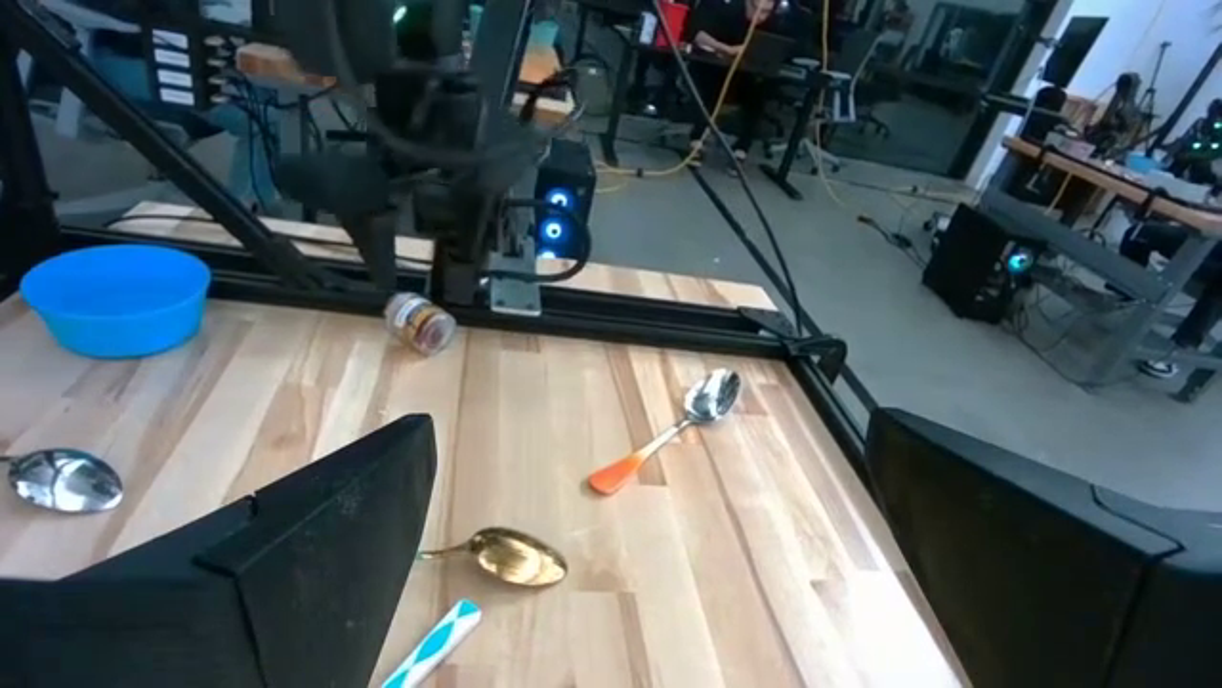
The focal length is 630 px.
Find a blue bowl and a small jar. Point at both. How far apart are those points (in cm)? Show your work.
Blue bowl: pixel (117, 295), depth ≈ 51.3 cm
Small jar: pixel (422, 325), depth ≈ 55.2 cm
Offset across the image ≈ 24.5 cm
Depth offset = 55.2 − 51.3 = 3.9 cm
Total distance = √(offset across the image² + depth offset²) = √(24.5² + 3.9²) = 24.8 cm
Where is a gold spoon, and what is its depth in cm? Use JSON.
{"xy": [516, 557], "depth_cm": 39.3}
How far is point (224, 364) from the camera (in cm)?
50.2
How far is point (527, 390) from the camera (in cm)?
55.9
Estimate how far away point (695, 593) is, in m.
0.412
